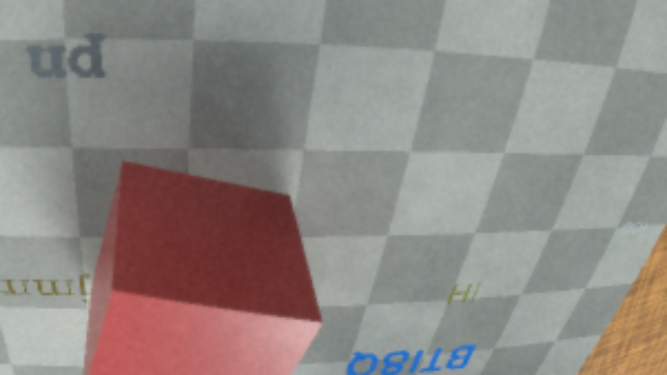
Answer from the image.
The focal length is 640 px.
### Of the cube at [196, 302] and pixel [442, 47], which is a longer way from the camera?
Pixel [442, 47].

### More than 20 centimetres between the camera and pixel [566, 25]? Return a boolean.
False

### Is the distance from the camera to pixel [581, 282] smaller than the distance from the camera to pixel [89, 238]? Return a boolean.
False

